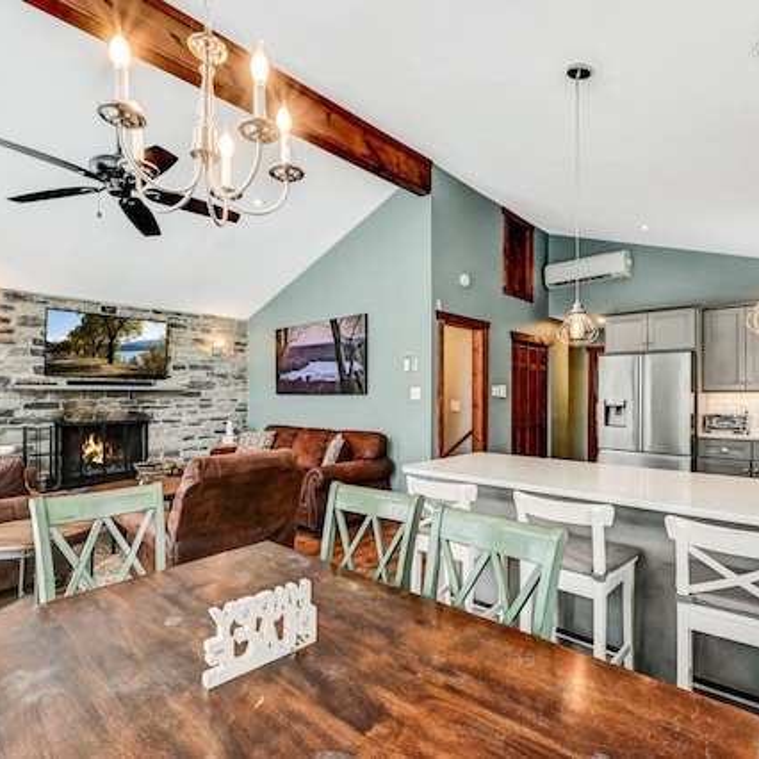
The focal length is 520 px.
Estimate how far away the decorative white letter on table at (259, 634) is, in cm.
117.7
